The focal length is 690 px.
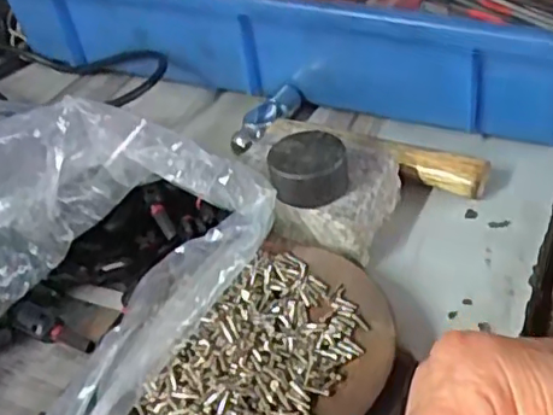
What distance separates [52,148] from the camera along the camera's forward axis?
0.314 meters

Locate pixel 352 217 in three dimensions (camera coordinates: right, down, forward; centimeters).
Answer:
(3.6, 0.5, 32.5)

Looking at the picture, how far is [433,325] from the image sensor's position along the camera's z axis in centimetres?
30.4

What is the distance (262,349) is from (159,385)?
0.042m

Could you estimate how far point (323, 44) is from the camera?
41.6 centimetres

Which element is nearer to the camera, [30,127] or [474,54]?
[30,127]

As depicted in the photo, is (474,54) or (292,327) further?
(474,54)

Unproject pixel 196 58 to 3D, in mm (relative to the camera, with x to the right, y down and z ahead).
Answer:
(-53, -101, 476)

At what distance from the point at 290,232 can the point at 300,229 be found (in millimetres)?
11

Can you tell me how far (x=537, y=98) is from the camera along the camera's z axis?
378 millimetres

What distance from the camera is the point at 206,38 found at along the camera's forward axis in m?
0.457

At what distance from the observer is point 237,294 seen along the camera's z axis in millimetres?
306

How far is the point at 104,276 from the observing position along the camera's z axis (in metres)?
0.347

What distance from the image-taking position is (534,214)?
35.2 cm

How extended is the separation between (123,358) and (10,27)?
36.9 cm

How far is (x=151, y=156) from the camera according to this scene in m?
0.326

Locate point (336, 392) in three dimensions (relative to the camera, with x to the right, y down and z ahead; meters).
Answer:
(0.024, 0.072, 0.271)

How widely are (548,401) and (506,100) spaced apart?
0.248 m

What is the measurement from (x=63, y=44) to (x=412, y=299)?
13.40 inches

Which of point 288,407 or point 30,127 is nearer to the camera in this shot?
point 288,407

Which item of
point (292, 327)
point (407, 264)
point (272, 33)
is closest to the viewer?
point (292, 327)

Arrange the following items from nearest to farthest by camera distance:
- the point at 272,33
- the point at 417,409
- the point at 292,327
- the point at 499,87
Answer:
the point at 417,409
the point at 292,327
the point at 499,87
the point at 272,33

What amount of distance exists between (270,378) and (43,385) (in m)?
0.101
